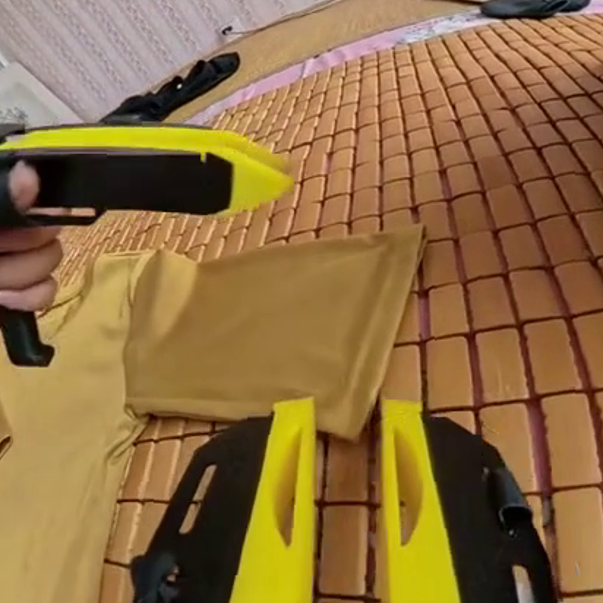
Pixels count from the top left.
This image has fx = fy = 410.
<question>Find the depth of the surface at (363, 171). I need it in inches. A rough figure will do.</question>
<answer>12 inches or so.</answer>
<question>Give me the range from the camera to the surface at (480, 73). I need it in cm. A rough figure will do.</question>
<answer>Around 36 centimeters.</answer>
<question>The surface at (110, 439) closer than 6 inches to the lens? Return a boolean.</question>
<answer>false</answer>
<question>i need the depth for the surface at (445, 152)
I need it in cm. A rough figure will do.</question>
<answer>The camera is 29 centimeters from the surface at (445, 152).</answer>
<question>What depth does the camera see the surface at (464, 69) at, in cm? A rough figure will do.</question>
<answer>I'd estimate 38 centimeters.</answer>
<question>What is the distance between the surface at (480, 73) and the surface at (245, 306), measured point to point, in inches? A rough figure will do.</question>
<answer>Roughly 13 inches in a straight line.</answer>
